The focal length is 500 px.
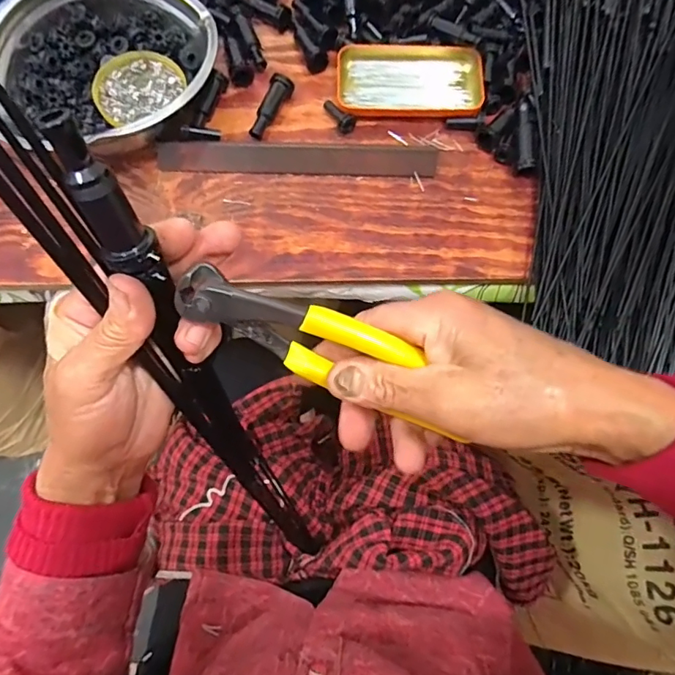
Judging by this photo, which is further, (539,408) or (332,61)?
(332,61)

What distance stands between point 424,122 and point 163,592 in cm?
57.9

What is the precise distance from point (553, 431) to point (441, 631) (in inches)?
12.36

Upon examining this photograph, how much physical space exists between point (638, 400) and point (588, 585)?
0.70 m

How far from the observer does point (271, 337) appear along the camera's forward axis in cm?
25.0

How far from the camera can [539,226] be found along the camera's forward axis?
0.47 m

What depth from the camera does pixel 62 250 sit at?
8.48 inches

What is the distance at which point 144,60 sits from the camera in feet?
1.60

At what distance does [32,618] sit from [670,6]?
2.291ft

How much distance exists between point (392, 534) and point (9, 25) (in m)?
0.61

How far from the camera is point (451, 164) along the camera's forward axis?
1.624ft

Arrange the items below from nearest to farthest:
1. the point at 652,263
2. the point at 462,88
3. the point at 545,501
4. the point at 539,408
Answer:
the point at 539,408
the point at 652,263
the point at 462,88
the point at 545,501

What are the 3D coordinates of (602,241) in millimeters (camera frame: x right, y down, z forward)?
(239, -86, 451)

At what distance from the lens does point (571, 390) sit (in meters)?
0.20

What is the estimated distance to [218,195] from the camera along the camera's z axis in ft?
1.59

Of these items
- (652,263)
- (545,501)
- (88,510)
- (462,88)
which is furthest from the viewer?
(545,501)

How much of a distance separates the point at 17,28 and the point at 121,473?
46.0 cm

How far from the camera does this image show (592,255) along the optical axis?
1.475 ft

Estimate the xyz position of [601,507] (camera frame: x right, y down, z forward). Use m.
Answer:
(0.395, 0.255, 0.748)

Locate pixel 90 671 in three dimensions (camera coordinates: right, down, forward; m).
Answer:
(-0.146, 0.198, 0.296)

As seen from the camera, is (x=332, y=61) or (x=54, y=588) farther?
(x=332, y=61)

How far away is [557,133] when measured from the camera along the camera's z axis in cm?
47.5
